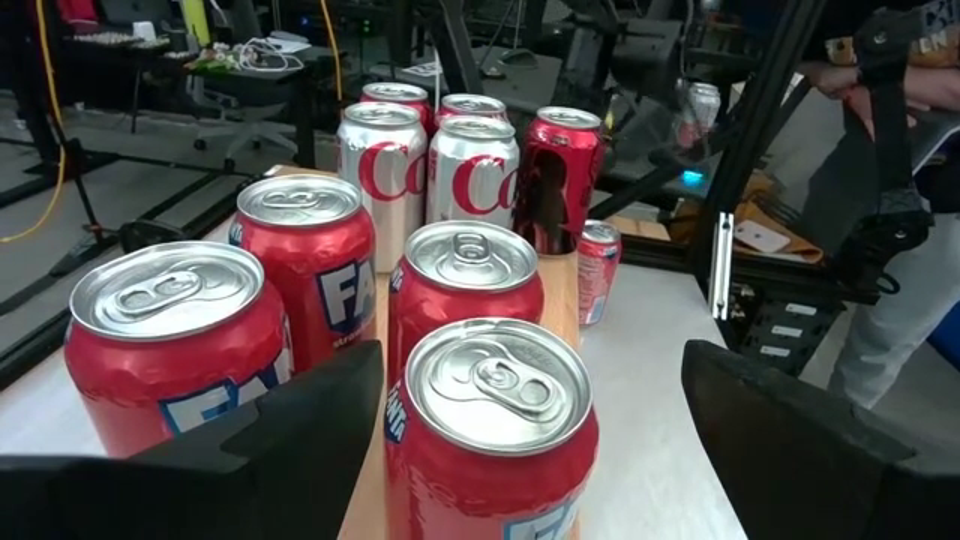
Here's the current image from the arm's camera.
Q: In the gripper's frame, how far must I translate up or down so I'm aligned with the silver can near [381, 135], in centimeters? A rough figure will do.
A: up by 3 cm
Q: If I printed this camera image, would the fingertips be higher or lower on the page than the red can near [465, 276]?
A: lower
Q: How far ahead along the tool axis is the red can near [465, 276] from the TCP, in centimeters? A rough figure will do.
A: roughly 8 cm
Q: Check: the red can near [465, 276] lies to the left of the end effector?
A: yes
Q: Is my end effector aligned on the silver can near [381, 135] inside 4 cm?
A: no
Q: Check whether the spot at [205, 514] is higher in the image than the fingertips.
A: no
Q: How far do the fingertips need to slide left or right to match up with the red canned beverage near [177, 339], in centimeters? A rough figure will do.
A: left by 10 cm
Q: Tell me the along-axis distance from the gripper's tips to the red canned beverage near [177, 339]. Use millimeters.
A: roughly 30 mm
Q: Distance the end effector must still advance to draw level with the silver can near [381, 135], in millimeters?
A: roughly 245 mm
